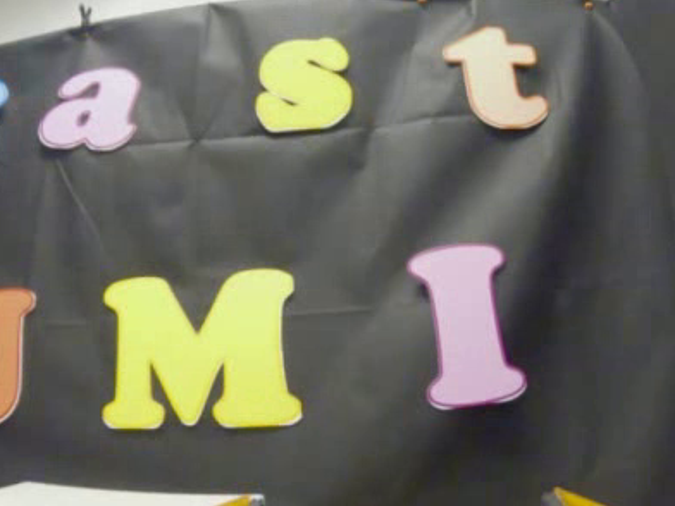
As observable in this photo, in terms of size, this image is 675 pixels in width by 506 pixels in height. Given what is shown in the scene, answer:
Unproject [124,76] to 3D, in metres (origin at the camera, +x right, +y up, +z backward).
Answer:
(-0.479, 0.451, -1.114)

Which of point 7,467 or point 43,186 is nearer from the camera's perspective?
point 7,467

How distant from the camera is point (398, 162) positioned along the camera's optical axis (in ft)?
3.373

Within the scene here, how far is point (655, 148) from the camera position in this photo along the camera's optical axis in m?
0.980

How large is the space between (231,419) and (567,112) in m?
0.929

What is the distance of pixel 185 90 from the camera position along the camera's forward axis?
1.102 meters

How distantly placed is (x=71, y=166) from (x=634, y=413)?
1213mm

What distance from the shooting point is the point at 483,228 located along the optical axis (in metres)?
0.965

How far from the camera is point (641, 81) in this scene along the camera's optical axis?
102.6 centimetres

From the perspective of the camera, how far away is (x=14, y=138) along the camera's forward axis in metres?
1.050

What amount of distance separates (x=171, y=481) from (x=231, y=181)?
0.627 meters

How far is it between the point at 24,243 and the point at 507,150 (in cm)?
98.1

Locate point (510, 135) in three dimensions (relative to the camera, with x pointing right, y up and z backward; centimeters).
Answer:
(34.2, 27.2, -104.3)

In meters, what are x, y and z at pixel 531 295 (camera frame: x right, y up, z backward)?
(0.335, -0.081, -0.909)

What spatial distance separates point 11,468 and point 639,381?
1.168 m

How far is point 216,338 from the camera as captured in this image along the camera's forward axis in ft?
3.045

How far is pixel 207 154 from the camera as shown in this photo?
1.047 meters

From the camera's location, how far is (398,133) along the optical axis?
105.5 centimetres

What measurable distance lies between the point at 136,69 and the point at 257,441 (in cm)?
92.5

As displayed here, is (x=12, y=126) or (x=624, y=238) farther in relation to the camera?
(x=12, y=126)
